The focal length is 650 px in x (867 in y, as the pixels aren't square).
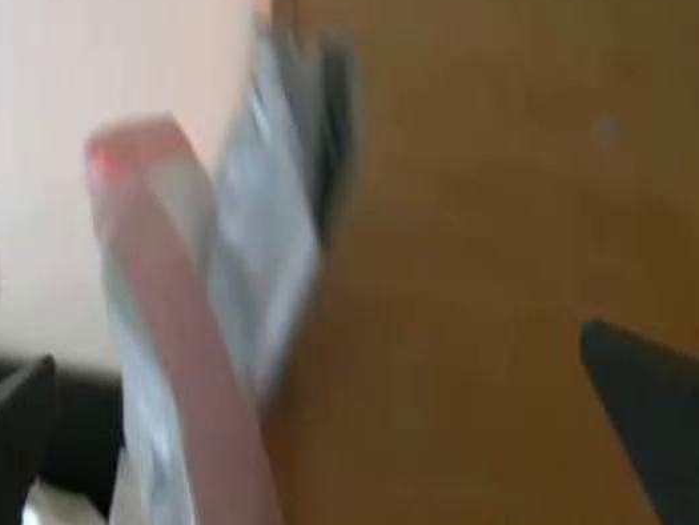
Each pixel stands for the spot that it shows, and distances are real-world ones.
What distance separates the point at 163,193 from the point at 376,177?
86 mm

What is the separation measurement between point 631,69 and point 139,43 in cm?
31.6

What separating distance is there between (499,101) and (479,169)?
3.9 cm

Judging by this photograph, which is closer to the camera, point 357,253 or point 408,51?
point 357,253

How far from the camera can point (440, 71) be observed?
299 mm

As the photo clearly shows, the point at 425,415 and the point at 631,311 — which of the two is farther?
the point at 631,311

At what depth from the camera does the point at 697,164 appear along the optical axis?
0.315 metres

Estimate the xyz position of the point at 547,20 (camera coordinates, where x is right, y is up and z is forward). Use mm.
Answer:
(99, 91, 345)

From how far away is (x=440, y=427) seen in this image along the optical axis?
0.680ft

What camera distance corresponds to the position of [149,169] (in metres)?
0.214

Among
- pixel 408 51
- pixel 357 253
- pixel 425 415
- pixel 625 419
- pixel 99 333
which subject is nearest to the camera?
pixel 625 419

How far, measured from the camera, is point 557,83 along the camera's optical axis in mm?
318

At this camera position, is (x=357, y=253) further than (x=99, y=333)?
No

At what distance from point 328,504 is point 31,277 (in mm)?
513

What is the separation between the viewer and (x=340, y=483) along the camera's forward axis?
188 millimetres

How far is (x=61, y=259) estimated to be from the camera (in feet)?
1.921

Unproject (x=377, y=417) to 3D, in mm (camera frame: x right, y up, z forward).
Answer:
(8, -36, 202)

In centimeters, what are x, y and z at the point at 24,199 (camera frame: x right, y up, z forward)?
(-28.2, 4.2, 53.7)

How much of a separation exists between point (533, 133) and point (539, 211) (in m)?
0.036

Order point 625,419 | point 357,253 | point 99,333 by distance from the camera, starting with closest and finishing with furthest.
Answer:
point 625,419 → point 357,253 → point 99,333

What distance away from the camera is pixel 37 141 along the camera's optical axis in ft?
1.652

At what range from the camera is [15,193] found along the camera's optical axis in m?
0.534

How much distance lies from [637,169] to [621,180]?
12 mm
